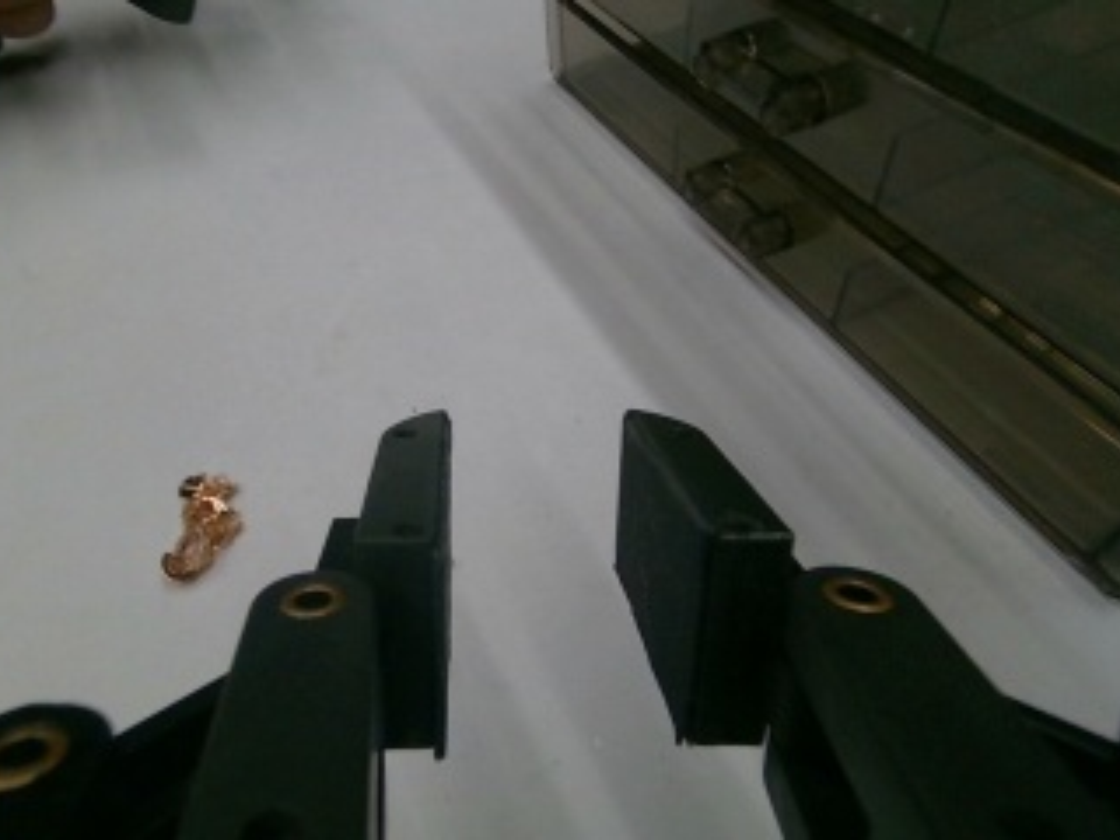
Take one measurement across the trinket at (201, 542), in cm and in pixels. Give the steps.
True span ≈ 2.7 cm
Endpoints: (192, 580), (217, 478)
Span in the image = √((217 - 192)² + (580 - 478)²) = 105 px
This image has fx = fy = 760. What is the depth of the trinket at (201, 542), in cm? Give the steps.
Depth = focal length × true span / span in the image = 760 × 2.7 / 105 = 19.5 cm
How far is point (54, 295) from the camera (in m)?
0.250
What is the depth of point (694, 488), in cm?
8.0
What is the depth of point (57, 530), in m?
0.192
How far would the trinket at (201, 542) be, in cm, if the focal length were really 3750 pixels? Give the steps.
Depth = focal length × true span / span in the image = 3750 × 2.7 / 105 = 96.4 cm
